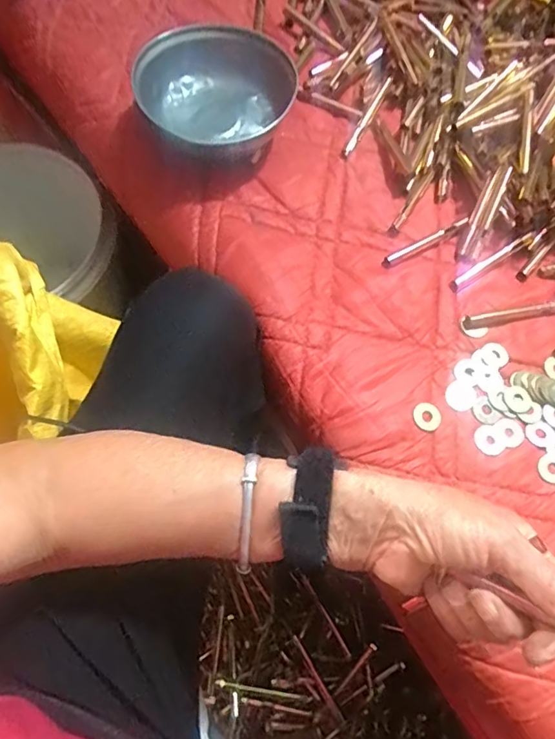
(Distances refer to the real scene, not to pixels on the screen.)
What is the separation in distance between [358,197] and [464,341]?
16.4 cm

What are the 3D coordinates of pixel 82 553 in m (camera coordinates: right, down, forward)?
(-0.114, 0.107, 0.298)

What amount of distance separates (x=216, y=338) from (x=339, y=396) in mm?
105

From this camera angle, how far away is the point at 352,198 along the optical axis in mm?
470

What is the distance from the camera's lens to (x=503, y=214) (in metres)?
0.45

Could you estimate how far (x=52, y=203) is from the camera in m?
0.83

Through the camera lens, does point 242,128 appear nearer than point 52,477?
No

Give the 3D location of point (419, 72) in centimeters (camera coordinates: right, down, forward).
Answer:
(13.9, -29.1, 50.1)

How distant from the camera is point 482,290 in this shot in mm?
441

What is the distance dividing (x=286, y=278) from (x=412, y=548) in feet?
0.80

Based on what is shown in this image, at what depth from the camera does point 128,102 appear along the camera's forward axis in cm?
50.6

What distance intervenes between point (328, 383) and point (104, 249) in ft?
1.28

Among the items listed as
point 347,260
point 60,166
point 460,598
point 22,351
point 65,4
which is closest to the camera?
point 460,598

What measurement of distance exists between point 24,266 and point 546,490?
47.0 centimetres

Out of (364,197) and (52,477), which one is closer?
(52,477)

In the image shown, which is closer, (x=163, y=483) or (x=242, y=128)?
(x=163, y=483)

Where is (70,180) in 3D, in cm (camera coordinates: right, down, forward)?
(-32.6, -29.8, 80.8)

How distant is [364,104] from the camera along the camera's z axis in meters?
0.50

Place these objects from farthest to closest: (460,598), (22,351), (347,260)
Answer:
(347,260) > (22,351) > (460,598)

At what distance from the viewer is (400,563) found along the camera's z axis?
0.908ft

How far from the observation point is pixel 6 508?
26.4cm

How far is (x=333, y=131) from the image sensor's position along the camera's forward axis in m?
0.49

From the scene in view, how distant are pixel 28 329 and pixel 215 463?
21.1 cm
